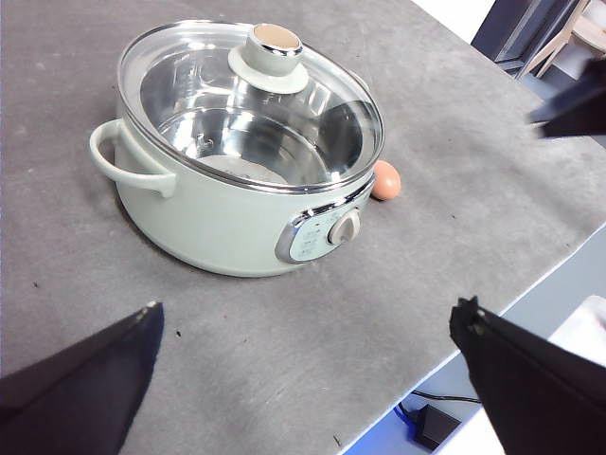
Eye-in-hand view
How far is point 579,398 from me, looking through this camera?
about 81 mm
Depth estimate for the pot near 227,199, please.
about 325 mm
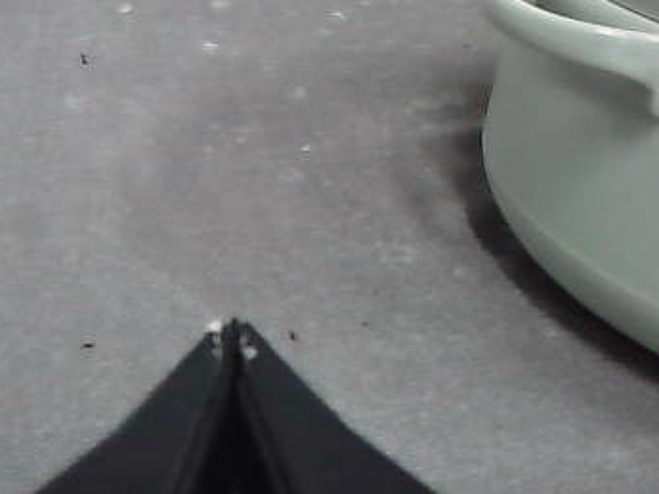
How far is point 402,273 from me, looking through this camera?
about 349 mm
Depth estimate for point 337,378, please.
about 299 mm
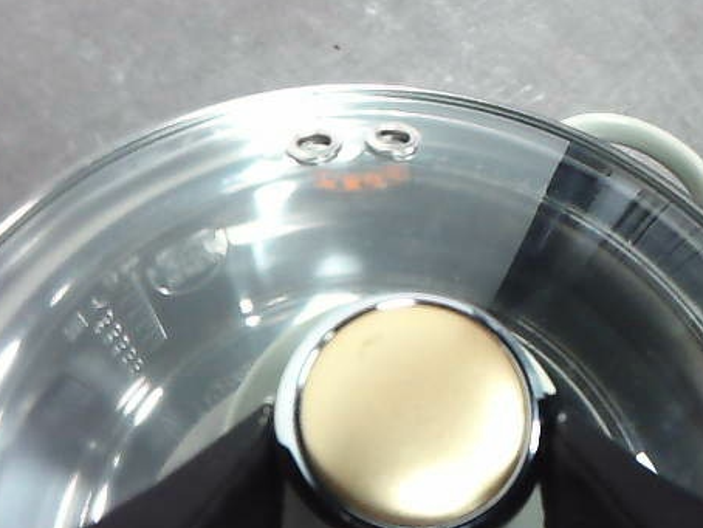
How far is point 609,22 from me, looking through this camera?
about 448 mm
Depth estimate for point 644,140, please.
about 246 mm
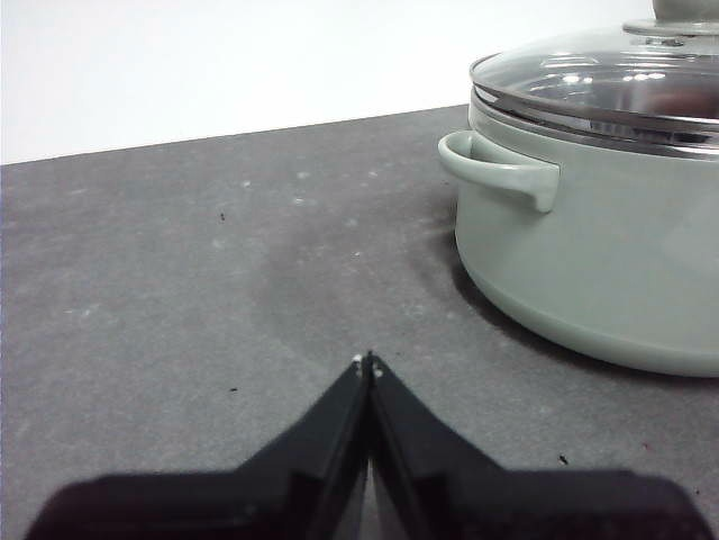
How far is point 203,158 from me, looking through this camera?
about 644 mm
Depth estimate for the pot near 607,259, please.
about 245 mm
